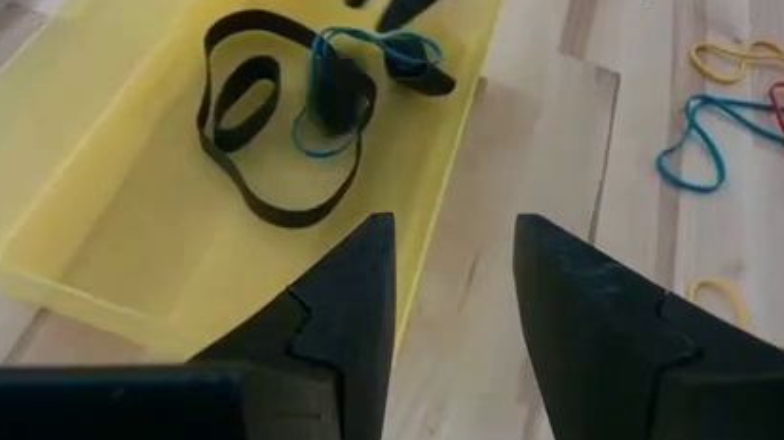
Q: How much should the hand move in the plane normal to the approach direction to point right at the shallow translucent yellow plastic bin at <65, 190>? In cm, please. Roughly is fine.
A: Left: 17 centimetres and down: 7 centimetres
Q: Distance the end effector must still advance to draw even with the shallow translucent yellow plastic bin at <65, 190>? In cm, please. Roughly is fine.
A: Approx. 16 centimetres
